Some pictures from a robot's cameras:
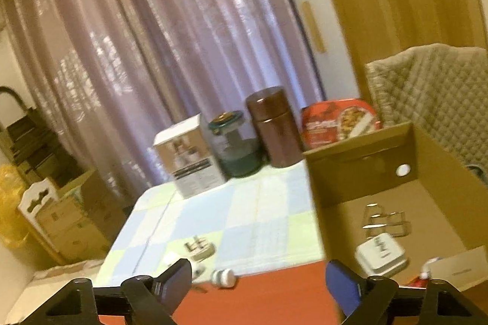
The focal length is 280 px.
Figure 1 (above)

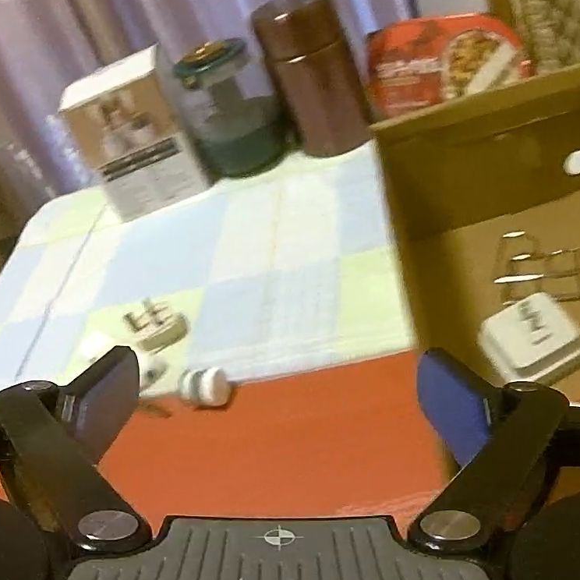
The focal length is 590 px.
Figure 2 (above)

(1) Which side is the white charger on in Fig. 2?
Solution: Right
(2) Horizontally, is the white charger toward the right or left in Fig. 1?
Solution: Right
